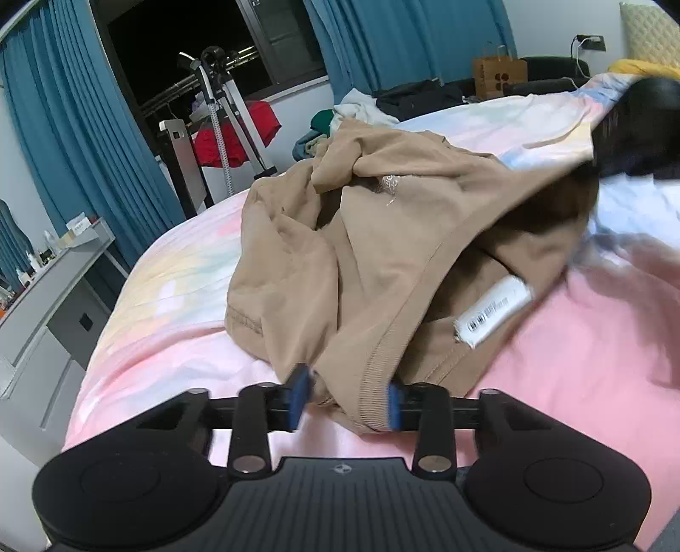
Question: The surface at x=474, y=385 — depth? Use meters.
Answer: The surface at x=474, y=385 sits about 0.166 m away.

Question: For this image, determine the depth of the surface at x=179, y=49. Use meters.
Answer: 1.370 m.

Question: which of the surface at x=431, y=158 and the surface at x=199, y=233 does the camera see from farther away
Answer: The surface at x=199, y=233, by depth.

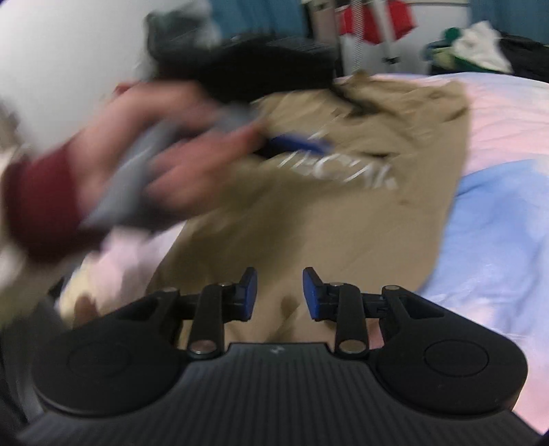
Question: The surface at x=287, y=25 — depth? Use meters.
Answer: The surface at x=287, y=25 sits about 1.504 m away.

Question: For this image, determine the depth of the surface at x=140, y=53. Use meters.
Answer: 1.239 m.

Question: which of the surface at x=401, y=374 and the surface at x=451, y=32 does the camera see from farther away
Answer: The surface at x=451, y=32, by depth.

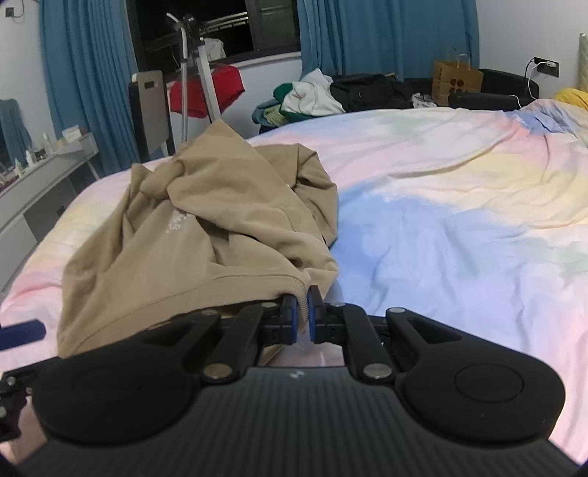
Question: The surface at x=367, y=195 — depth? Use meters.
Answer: The surface at x=367, y=195 sits about 0.365 m away.

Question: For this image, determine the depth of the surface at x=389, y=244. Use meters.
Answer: 0.285 m.

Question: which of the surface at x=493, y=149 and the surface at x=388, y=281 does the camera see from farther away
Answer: The surface at x=493, y=149, by depth.

